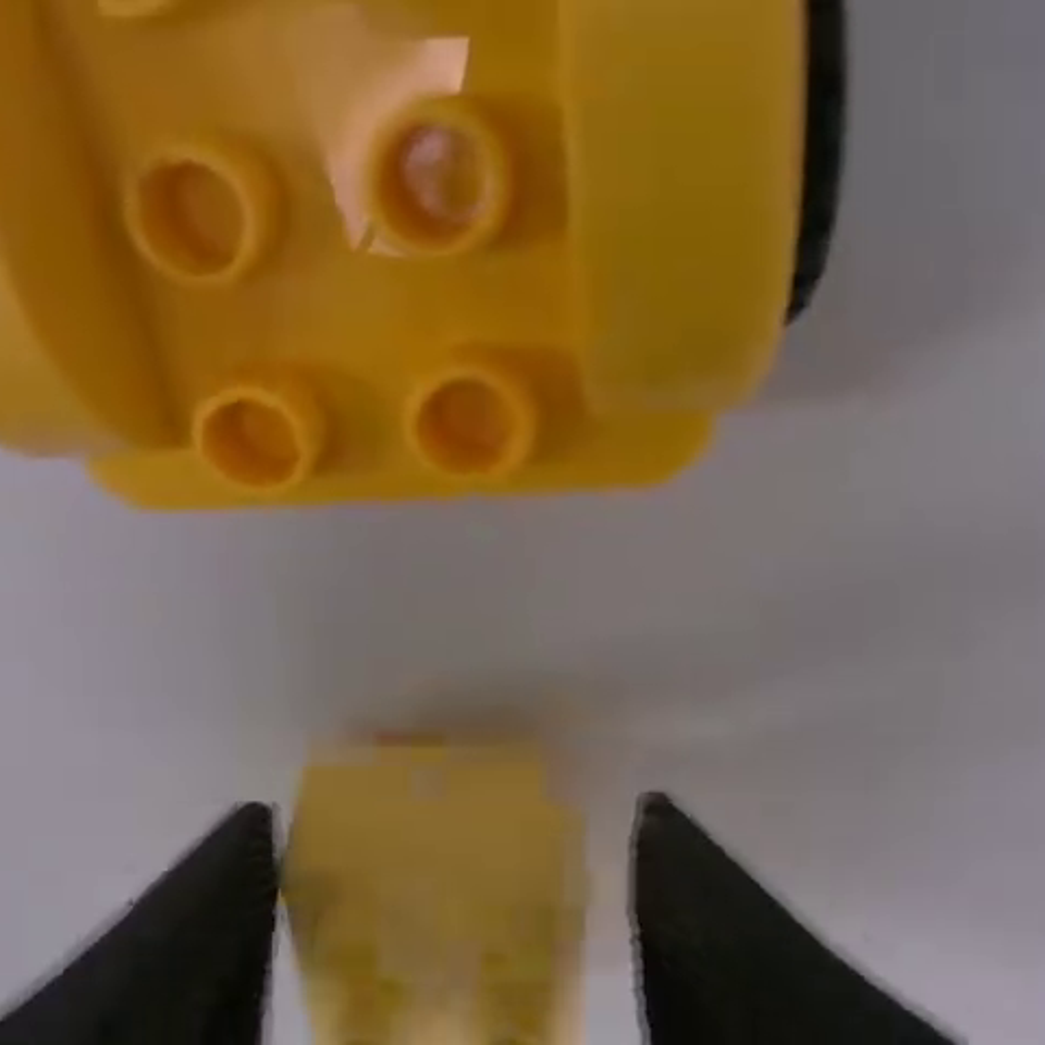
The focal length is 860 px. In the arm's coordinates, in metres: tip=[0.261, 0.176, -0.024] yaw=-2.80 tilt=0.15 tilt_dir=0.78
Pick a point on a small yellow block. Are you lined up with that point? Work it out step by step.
Small yellow block: at (436, 893)
Going straight down, the gripper lands at: (455, 845)
Offset right in the image ≈ 0.000 m
Offset up in the image ≈ 0.005 m (measured in the arm's xy plane; from this camera angle, the point appears below the landing spot)
Image right, in the arm's axes = (cos(yaw), sin(yaw)) = (cos(-2.80), sin(-2.80)) = (-0.942, -0.335)
Image up, in the arm's axes = (-sin(yaw), cos(yaw)) = (0.335, -0.942)
Move = offset right * image right + offset up * image up = 0.000 * (-0.942, -0.335) + 0.005 * (0.335, -0.942) = (0.002, -0.005) m
Goal = tip + move = (0.261, 0.176) + (0.002, -0.005) = (0.263, 0.171) m
Length of the move = sqrt(0.002^2 + (-0.005)^2) = 0.005 m
Lined up (within 0.02 m)? 0.005 < 0.02, so yes
